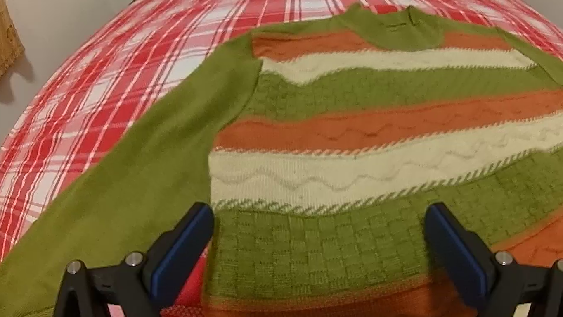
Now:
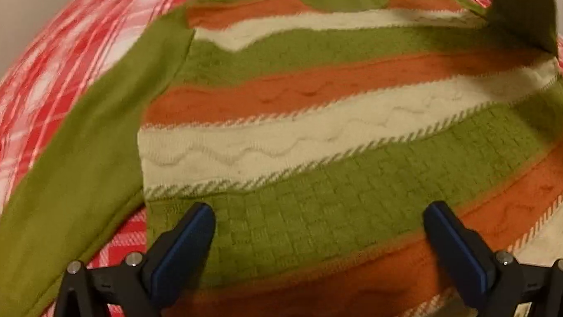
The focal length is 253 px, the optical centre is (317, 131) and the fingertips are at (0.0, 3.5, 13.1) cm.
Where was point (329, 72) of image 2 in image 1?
[388, 114]
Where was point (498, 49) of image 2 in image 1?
[543, 92]
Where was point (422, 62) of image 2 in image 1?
[473, 106]
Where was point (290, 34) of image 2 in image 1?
[353, 72]
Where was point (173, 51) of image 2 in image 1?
[240, 80]
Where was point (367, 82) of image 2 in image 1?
[422, 125]
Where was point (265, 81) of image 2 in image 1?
[330, 119]
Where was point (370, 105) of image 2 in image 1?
[424, 149]
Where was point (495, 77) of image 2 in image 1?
[539, 121]
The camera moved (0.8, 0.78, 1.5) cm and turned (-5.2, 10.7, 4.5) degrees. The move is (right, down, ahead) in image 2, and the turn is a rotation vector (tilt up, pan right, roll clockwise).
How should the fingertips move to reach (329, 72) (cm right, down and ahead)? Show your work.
In image 1: (388, 114)
Lens distortion: small
Without the rotation = (388, 114) rotated by (5.2, -10.7, -4.5) degrees = (337, 88)
Disparity in y = 88 - 72 = 16 px
Pixels from centre = 88 - 131 = -43 px
Depth = (focal length × move down - pixels from centre × move ahead) / disparity = (253 × 0.78 - (-43) × 1.5) / 16 = (197.34 - (-64.5)) / 16 = 261.84 / 16 = 16.4 cm
Right of the camera = (x - centre x) × depth / focal length = (329 - 317) × 16.4 / 253 = 0.8 cm
Down from the camera = (y - centre y) × depth / focal length = (72 - 131) × 16.4 / 253 = -3.8 cm
Offset = (right, down, depth) - fingertips = (0.8, -3.8, 16.4) - (0.0, 3.5, 13.1) = (0.8, -7.3, 3.3) cm
Between the fingers? no
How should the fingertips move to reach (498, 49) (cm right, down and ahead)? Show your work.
In image 1: (543, 92)
Lens distortion: too large to triangulate
Depth by eye ≈ 21.1 cm
Right of the camera ≈ 19.5 cm
Down from the camera ≈ -8.9 cm
Offset = (right, down, depth) - fingertips = (19.5, -8.9, 21.1) - (0.0, 3.5, 13.1) = (19.5, -12.4, 8.0) cm
Between the fingers? no
